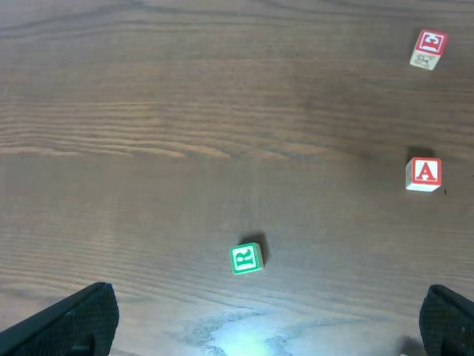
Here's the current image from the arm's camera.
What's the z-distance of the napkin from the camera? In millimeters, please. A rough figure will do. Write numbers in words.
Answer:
no napkin in view
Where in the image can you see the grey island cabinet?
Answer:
grey island cabinet not visible
